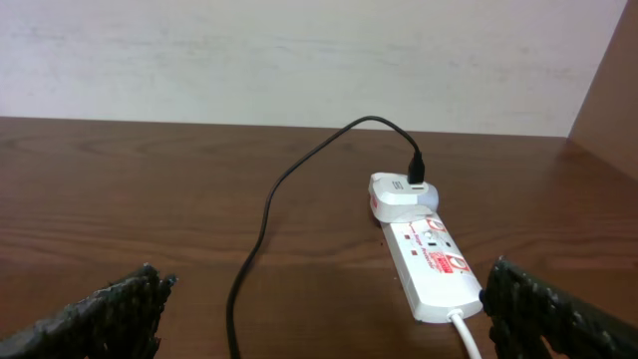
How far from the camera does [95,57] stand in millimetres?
534

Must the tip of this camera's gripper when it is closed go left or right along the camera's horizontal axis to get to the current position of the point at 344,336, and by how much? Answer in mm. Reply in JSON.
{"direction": "right", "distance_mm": 23}

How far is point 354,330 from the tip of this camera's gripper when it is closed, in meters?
0.192

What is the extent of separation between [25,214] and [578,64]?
2.848 ft

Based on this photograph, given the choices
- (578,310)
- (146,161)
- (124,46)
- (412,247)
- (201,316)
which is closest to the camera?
(578,310)

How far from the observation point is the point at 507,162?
0.532m

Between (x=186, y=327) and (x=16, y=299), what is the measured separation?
151mm

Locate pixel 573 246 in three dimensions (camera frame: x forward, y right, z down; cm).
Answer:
(36.5, 29.4, 7.9)

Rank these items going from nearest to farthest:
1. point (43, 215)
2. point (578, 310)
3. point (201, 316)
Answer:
point (578, 310)
point (201, 316)
point (43, 215)

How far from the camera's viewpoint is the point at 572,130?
2.084ft

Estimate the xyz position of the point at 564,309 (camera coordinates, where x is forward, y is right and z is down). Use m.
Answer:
(0.066, 0.051, 0.027)

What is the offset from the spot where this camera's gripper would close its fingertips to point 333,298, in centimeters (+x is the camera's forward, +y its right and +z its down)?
(19.3, 1.6, 7.3)

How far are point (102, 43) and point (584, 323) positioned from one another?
661 mm

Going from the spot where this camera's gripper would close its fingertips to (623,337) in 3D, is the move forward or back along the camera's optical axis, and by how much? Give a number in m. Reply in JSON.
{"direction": "back", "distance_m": 0.039}

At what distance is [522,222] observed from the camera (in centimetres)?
39.7

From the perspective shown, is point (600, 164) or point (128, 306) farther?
point (600, 164)

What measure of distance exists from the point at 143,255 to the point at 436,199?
30.4 centimetres

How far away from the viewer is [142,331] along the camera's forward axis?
8.4cm

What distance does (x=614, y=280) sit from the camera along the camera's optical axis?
0.326 m

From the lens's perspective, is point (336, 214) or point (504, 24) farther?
point (504, 24)

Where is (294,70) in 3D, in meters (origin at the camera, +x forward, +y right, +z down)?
(0.561, -0.037, -0.186)

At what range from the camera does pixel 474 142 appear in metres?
0.594

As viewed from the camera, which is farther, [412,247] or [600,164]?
[600,164]

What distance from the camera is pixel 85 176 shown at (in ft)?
1.427

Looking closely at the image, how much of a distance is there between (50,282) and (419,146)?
1.728ft

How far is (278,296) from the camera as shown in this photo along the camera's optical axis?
0.943 feet

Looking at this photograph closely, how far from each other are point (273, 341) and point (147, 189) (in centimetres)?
27.1
